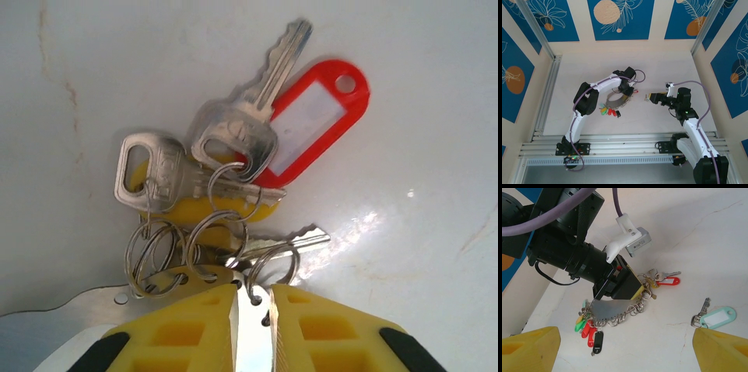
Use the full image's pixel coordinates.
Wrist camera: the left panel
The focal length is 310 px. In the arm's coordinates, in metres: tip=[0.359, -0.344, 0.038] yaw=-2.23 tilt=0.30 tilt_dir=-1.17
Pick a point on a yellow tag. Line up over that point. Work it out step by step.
Yellow tag: at (209, 207)
Spot straight below the gripper: (248, 276)
Error right in the picture ≈ -0.012 m
Error up in the picture ≈ 0.026 m
Picture right, in the arm's axes = (cos(yaw), sin(yaw)) = (cos(-2.23), sin(-2.23)) = (-0.612, -0.790)
Picture up, in the arm's axes = (-sin(yaw), cos(yaw)) = (0.790, -0.612)
Move = error right × picture right + error up × picture up = -0.012 × (-0.612, -0.790) + 0.026 × (0.790, -0.612) = (0.028, -0.006) m
New position = tip + move = (0.359, -0.344) + (0.028, -0.006) = (0.387, -0.350) m
Distance to move = √(0.028² + (-0.006)²) = 0.029 m
Lined up before the move (within 0.02 m)? 0.029 ≥ 0.02, so no
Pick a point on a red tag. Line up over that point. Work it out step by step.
Red tag: at (311, 125)
Spot straight below the gripper: (248, 276)
Error right in the picture ≈ 0.022 m
Error up in the picture ≈ 0.053 m
Picture right, in the arm's axes = (cos(yaw), sin(yaw)) = (cos(-2.23), sin(-2.23)) = (-0.612, -0.790)
Picture up, in the arm's axes = (-sin(yaw), cos(yaw)) = (0.790, -0.612)
Move = error right × picture right + error up × picture up = 0.022 × (-0.612, -0.790) + 0.053 × (0.790, -0.612) = (0.028, -0.050) m
New position = tip + move = (0.359, -0.344) + (0.028, -0.050) = (0.387, -0.394) m
Distance to move = √(0.028² + (-0.050)²) = 0.057 m
Lined up before the move (within 0.02 m)? 0.057 ≥ 0.02, so no
